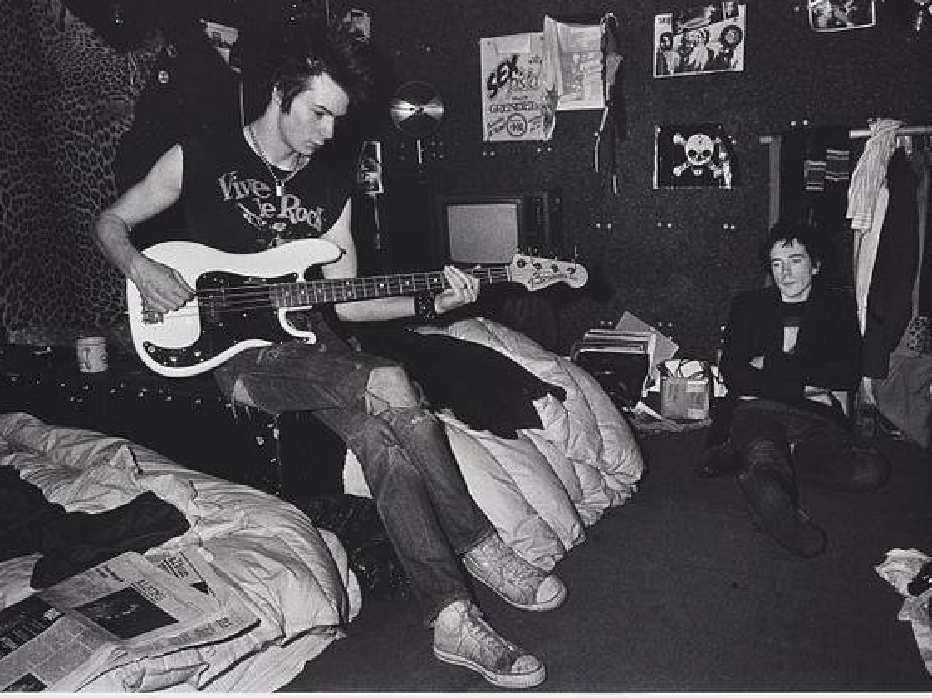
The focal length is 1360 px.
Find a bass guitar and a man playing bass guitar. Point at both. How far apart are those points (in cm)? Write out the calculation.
Bass guitar: at (276, 293), depth ≈ 320.5 cm
Man playing bass guitar: at (329, 371), depth ≈ 321.8 cm
Gap across the image ≈ 22.3 cm
Depth gap = 321.8 − 320.5 = 1.3 cm
Total distance = √(gap across the image² + depth gap²) = √(22.3² + 1.3²) = 22.3 cm
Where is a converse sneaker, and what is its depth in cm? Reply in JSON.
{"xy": [482, 648], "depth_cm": 316.6}
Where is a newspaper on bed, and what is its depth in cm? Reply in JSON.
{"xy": [98, 624], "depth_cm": 313.3}
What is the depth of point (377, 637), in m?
3.17
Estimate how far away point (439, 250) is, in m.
3.20
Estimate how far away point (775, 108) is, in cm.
317.3
